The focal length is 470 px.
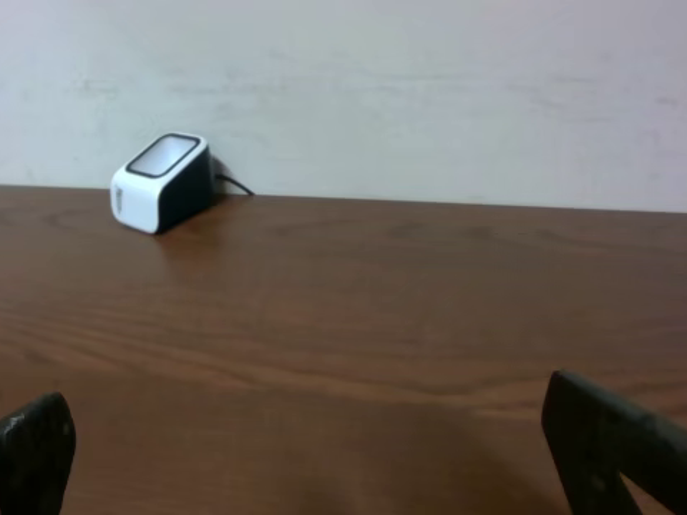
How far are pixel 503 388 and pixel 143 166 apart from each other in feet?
1.43

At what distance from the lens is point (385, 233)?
532mm

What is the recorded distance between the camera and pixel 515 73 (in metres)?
0.53

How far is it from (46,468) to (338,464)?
22.0 centimetres

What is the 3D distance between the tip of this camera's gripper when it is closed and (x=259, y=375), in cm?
24.9

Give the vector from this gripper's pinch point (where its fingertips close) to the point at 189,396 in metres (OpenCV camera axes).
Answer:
(-0.097, 0.062, 0.218)

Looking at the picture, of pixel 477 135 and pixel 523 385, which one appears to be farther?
pixel 477 135

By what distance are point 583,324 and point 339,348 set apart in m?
0.20

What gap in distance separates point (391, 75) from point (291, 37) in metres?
0.12

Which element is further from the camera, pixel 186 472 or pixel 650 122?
pixel 650 122

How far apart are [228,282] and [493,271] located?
0.26 m

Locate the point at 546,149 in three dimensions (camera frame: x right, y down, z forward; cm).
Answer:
(23.5, -12.7, 56.9)

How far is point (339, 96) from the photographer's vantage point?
1.804 feet

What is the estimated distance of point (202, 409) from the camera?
30.3cm

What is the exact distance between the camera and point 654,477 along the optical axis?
69mm

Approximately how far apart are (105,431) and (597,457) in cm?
29.3

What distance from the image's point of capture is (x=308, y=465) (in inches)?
10.72

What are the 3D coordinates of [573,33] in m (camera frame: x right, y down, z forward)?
(0.237, -0.233, 0.506)

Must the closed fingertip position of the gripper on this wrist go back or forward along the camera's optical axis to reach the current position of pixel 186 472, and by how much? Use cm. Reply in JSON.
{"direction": "forward", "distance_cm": 16.9}

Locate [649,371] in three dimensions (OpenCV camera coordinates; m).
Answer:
(0.215, 0.081, 0.352)

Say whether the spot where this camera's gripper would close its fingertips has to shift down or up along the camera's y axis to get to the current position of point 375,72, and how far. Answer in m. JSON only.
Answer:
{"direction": "up", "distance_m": 0.247}

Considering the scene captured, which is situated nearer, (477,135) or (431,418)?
(431,418)

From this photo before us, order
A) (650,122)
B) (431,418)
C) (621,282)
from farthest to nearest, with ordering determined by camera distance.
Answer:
(650,122)
(621,282)
(431,418)

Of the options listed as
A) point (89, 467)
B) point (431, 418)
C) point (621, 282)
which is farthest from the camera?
point (621, 282)

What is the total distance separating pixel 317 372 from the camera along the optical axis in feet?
1.11

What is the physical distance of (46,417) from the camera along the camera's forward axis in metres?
0.08

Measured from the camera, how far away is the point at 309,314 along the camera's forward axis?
397 mm
